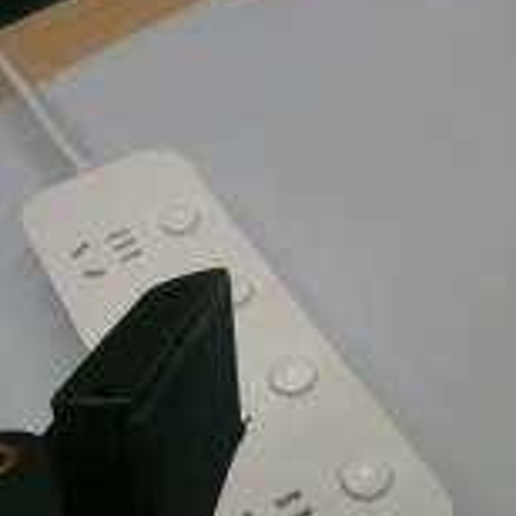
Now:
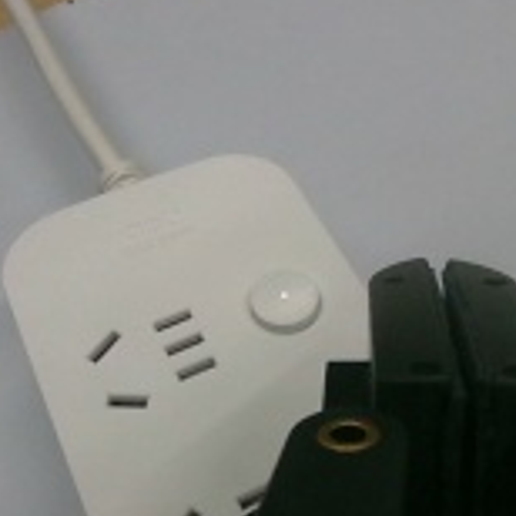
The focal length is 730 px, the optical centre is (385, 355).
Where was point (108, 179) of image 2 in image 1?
[79, 171]
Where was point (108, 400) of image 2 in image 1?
[84, 273]
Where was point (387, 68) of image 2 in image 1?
[262, 101]
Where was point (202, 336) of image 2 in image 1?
[134, 240]
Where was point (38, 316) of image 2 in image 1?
[43, 239]
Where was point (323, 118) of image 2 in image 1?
[219, 135]
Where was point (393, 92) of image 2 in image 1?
[266, 115]
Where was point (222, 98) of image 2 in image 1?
[153, 129]
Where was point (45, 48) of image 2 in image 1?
[36, 104]
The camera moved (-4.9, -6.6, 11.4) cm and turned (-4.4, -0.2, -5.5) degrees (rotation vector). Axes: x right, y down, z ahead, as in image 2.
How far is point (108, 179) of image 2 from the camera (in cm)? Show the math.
Match in image 1: (79, 171)
Lens distortion: small
Without the rotation = (79, 171) rotated by (4.4, 0.2, 5.5) degrees = (97, 81)
Shift in y = 81 - 179 = -98 px
Pixels from centre = 81 - 355 = -274 px
Depth = (focal length * move down - pixels from centre * move ahead) / shift = (730 * (-6.6) - (-274) * 11.4) / (-98) = (-4818 - (-3123.6)) / (-98) = -1694.4 / (-98) = 17.3 cm
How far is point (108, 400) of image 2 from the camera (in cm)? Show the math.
Match in image 1: (84, 273)
Lens distortion: small
Without the rotation = (84, 273) rotated by (4.4, 0.2, 5.5) degrees = (95, 187)
Shift in y = 187 - 400 = -213 px
Pixels from centre = 187 - 355 = -168 px
Depth = (focal length * move down - pixels from centre * move ahead) / shift = (730 * (-6.6) - (-168) * 11.4) / (-213) = (-4818 - (-1915.2)) / (-213) = -2902.8 / (-213) = 13.6 cm
